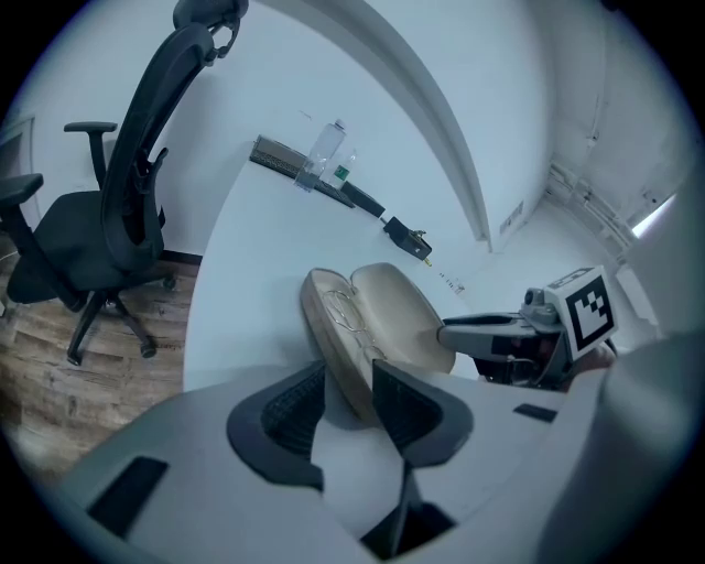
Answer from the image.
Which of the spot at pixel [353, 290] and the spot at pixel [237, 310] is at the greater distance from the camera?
The spot at pixel [353, 290]

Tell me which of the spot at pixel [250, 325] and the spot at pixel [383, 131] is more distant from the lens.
The spot at pixel [383, 131]

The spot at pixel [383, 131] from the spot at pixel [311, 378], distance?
1036 mm

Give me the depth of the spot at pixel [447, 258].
2087 mm

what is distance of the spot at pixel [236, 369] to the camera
91 mm

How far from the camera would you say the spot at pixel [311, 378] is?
88 mm

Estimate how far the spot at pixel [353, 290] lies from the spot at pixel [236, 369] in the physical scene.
128 mm

